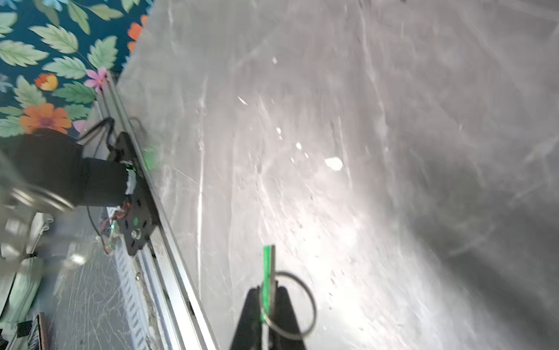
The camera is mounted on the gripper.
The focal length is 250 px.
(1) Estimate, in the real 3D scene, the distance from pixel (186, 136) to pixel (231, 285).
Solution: 17.9 cm
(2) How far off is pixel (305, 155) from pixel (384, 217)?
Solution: 7.4 cm
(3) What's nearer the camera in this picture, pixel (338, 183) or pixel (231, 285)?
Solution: pixel (338, 183)
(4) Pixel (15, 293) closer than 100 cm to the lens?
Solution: yes
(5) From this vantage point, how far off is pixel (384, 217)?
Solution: 17.2 cm
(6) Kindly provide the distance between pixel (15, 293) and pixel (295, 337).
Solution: 75.0 cm
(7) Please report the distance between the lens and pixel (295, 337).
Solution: 7.0 cm
